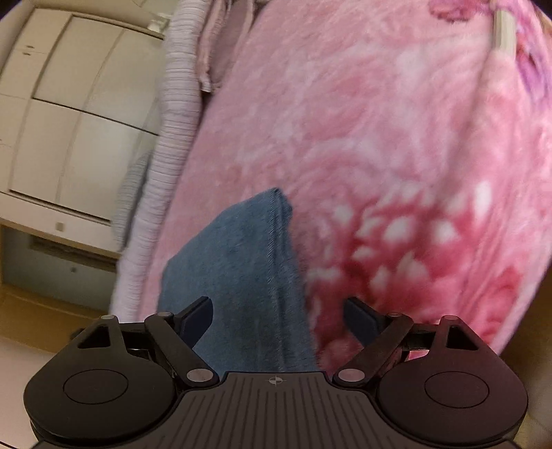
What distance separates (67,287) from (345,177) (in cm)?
349.5

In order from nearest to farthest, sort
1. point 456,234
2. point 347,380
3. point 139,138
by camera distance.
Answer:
1. point 347,380
2. point 456,234
3. point 139,138

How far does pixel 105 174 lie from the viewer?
5.832 feet

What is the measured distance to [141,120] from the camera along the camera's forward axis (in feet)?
5.663

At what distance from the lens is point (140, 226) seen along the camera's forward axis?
2.694 ft

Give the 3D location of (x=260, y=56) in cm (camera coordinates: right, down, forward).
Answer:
(-3.2, -42.2, 48.8)

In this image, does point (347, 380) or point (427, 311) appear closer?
point (347, 380)

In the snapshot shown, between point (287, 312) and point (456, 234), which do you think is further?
point (287, 312)

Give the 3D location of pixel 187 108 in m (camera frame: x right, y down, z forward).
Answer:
(-0.279, -0.417, 0.716)

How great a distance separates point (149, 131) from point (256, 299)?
2134mm

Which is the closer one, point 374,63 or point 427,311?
point 427,311

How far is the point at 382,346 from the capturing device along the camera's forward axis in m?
0.069

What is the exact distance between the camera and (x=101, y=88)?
1456mm

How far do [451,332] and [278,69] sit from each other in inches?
17.48

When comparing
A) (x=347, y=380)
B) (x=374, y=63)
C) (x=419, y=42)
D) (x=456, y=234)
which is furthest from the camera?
(x=374, y=63)

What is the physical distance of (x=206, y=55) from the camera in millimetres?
667

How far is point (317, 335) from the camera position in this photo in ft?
0.538

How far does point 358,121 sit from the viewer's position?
0.607 ft

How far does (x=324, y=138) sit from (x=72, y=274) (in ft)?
10.978

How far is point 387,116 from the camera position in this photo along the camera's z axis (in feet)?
0.527

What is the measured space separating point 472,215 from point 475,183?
0.018 metres

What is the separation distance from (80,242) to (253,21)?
2283mm

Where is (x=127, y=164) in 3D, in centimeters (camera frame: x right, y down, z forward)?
(-122.8, -62.4, 183.4)
